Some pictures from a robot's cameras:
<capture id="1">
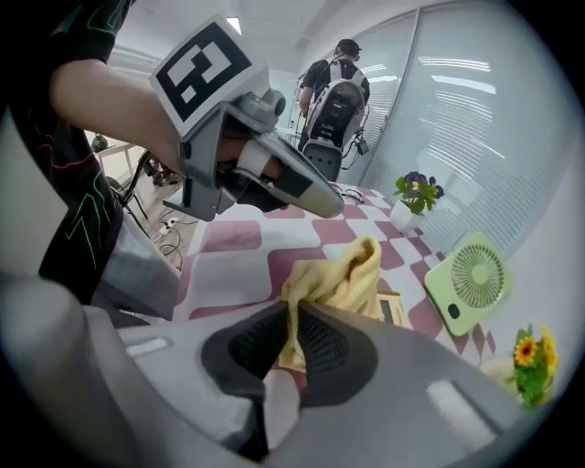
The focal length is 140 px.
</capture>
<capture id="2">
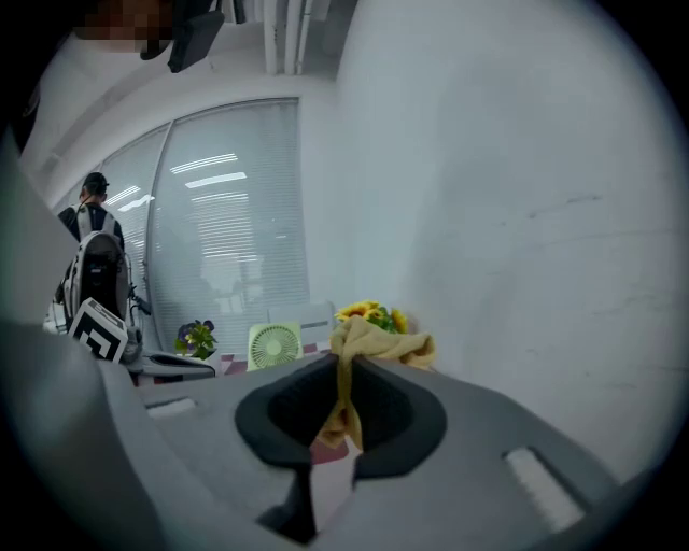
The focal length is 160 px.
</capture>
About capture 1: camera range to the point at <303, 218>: 25.0 cm
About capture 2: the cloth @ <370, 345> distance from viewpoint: 11.1 cm
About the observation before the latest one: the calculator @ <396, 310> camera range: 13.2 cm
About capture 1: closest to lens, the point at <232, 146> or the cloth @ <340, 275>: the point at <232, 146>
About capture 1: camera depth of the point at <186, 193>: 10.6 cm
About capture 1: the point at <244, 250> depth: 16.9 cm
